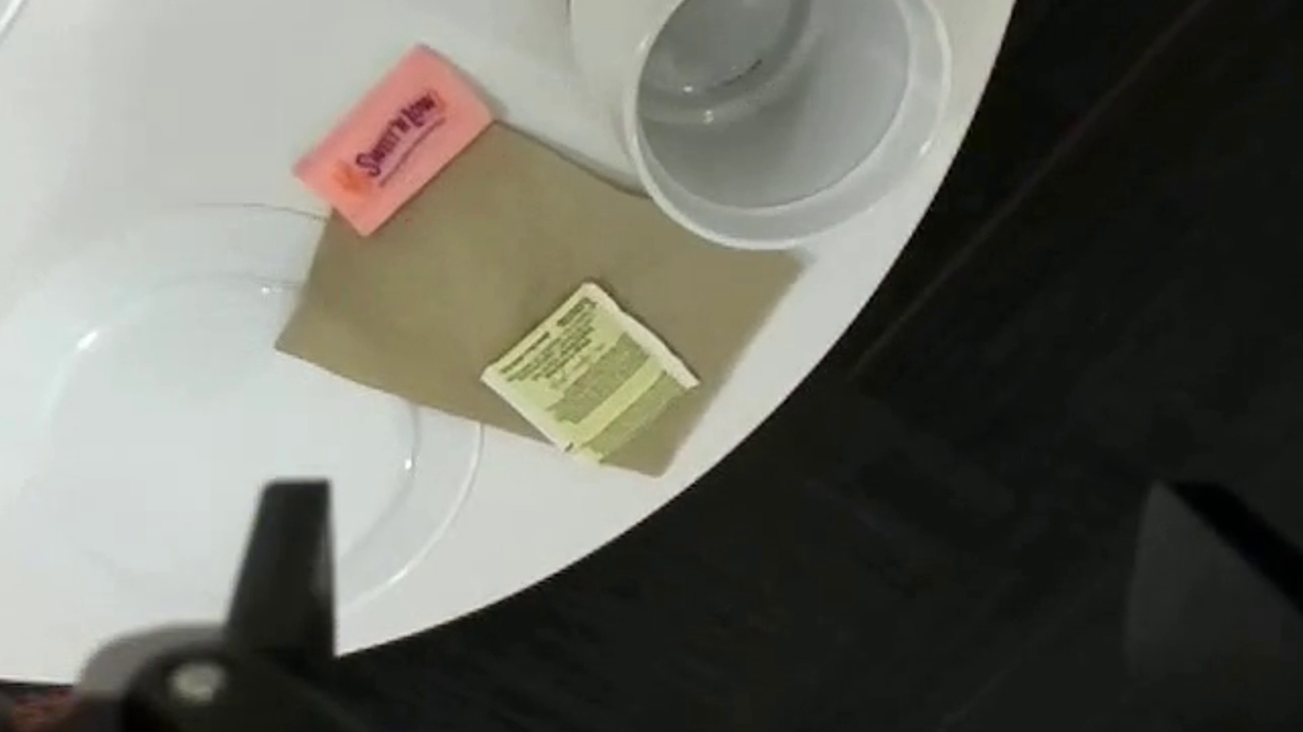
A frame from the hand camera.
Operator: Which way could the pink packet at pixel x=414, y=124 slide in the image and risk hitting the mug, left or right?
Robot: right
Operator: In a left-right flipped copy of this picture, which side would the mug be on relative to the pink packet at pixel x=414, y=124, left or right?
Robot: left
